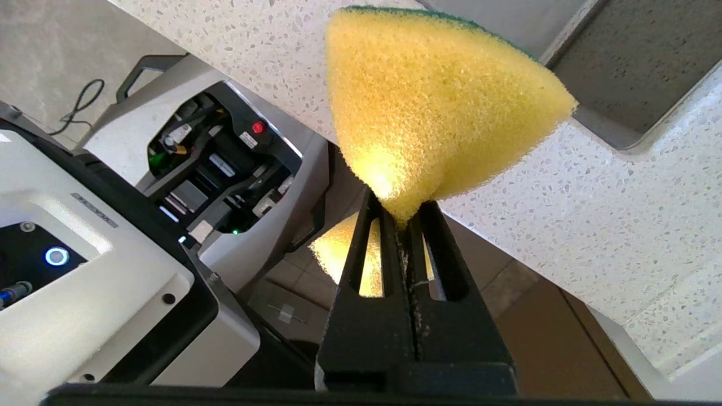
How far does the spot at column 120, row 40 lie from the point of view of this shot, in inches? 41.4 in, roughly.
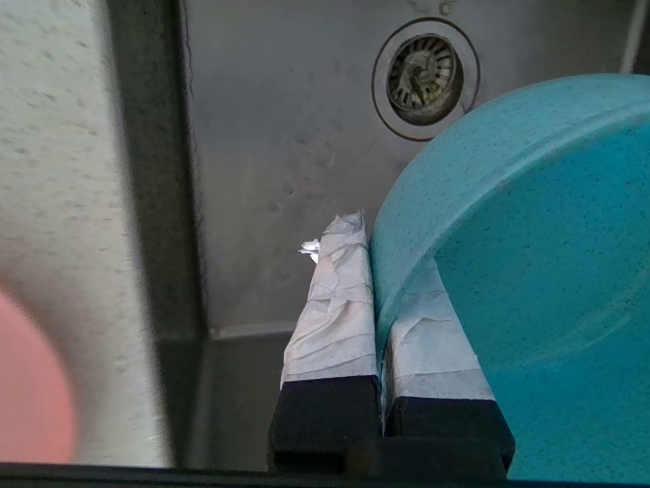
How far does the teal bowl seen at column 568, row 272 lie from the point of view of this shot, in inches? 6.9 in, roughly.
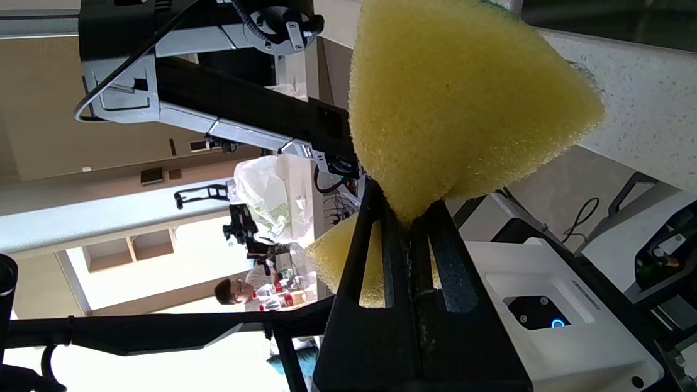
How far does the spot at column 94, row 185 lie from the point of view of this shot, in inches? 123.7 in, roughly.
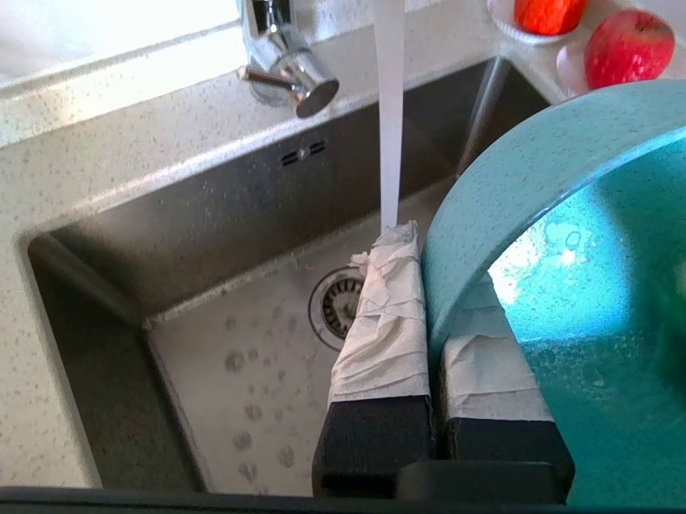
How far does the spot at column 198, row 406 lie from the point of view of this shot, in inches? 21.0 in, roughly.
